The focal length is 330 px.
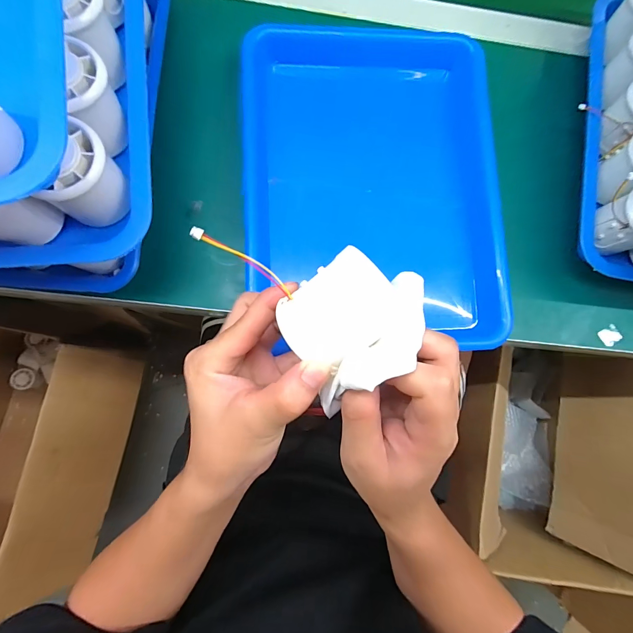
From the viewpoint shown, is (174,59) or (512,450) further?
(512,450)

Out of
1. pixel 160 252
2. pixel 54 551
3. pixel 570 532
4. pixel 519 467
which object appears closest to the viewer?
pixel 160 252

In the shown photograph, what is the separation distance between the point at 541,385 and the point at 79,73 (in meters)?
1.07

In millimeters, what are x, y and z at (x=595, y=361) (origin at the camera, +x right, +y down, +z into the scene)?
(638, 103, 745)

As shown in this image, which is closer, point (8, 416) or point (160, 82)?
point (160, 82)

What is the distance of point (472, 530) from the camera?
2.022 ft

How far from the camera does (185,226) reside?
325 millimetres

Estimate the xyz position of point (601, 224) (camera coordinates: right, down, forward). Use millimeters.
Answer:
(293, -94, 334)

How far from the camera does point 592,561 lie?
0.68 metres

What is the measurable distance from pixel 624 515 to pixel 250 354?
0.90 m

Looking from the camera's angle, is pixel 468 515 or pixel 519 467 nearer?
pixel 468 515

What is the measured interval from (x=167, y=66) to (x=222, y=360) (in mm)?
324

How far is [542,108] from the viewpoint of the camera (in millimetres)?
385

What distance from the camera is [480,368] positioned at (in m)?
0.68

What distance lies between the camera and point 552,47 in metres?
0.37

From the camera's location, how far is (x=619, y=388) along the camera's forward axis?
0.71 m

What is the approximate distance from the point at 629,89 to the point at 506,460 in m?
0.90

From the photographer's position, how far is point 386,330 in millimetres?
184

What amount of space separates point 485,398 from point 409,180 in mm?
498

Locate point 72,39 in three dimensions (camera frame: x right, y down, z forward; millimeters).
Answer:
(-163, -185, 217)

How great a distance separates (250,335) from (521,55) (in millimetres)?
465

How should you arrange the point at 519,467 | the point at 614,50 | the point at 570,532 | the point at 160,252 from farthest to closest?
1. the point at 519,467
2. the point at 570,532
3. the point at 614,50
4. the point at 160,252

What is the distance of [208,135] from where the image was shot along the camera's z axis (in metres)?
0.34
